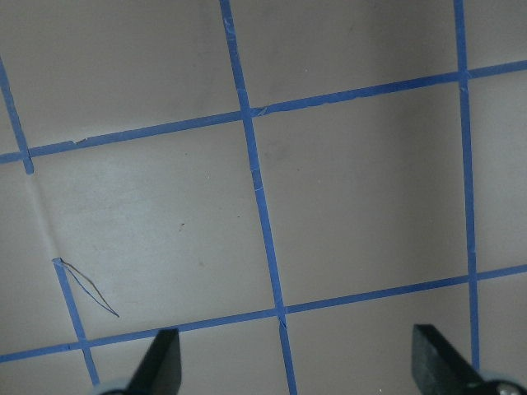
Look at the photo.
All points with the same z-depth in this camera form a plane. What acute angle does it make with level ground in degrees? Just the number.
13

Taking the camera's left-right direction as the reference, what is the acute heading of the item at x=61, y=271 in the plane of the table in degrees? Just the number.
80

